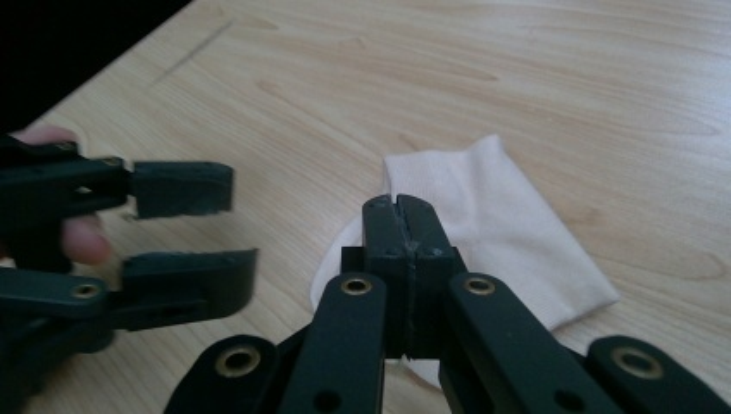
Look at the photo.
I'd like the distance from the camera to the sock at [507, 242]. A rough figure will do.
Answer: roughly 0.14 meters
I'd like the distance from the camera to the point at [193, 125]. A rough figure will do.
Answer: roughly 0.25 meters
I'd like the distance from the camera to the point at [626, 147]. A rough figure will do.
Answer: roughly 0.16 meters
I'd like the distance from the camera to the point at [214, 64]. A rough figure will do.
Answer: roughly 0.28 meters
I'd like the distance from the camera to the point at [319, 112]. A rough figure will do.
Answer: roughly 0.22 meters
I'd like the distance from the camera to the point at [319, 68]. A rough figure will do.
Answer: roughly 0.25 meters
